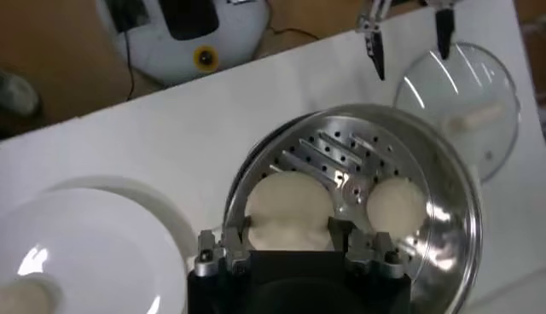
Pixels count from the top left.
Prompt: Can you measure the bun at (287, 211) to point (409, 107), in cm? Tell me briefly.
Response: Looks like 42.8 centimetres.

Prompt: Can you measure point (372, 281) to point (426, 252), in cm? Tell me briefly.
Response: Looks like 29.1 centimetres.

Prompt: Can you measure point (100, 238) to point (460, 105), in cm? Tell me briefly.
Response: Looks like 70.9 centimetres.

